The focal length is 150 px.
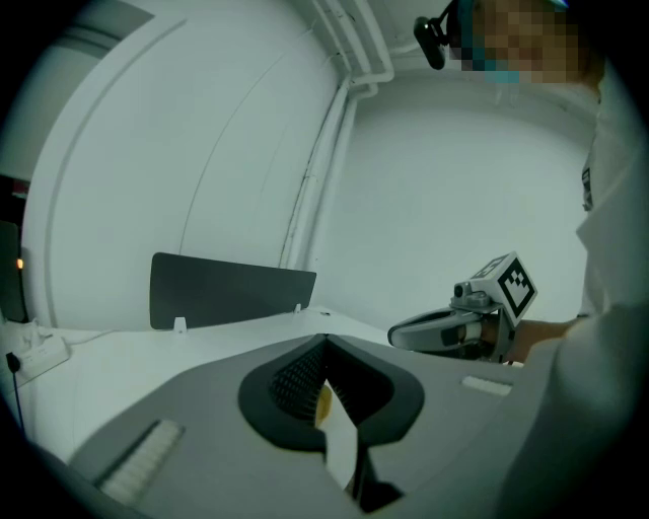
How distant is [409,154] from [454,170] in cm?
36.9

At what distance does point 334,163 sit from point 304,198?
1.559 ft

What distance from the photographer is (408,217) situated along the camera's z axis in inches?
37.02

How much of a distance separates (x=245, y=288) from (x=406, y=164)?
1.315 metres

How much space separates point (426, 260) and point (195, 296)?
45.72 inches

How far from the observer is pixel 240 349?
409 millimetres

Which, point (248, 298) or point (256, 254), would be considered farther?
point (256, 254)

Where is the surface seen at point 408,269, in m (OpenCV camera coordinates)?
(0.533, 0.069, 0.909)

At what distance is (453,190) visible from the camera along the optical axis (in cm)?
82.5

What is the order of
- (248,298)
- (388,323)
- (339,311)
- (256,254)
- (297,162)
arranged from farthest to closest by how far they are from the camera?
(339,311) → (388,323) → (297,162) → (256,254) → (248,298)

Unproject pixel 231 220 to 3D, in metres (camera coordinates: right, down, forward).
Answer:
(-0.388, -0.158, 0.572)

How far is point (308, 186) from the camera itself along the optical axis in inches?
32.24

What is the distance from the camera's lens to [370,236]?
1.026 m

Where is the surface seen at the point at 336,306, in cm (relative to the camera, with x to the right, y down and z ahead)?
(8.1, 34.8, 106.9)

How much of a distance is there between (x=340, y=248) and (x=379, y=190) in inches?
20.77

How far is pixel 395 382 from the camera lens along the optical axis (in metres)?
0.043

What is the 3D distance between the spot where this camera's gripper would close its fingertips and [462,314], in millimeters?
153

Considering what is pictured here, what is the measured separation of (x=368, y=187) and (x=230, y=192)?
929 mm

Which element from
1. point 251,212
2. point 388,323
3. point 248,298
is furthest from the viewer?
point 388,323

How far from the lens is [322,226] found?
1.009 meters

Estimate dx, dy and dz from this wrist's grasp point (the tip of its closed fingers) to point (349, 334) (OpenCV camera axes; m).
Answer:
(0.120, 0.344, 0.639)

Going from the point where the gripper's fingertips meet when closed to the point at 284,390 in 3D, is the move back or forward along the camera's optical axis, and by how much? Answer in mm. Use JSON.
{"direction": "back", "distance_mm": 55}

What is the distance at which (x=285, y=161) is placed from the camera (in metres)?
0.732

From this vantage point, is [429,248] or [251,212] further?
[429,248]

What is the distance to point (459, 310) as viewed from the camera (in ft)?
0.503

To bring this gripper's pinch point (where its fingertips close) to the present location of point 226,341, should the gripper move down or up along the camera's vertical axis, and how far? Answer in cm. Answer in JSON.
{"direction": "down", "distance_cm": 22.1}

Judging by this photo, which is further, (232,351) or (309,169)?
(309,169)
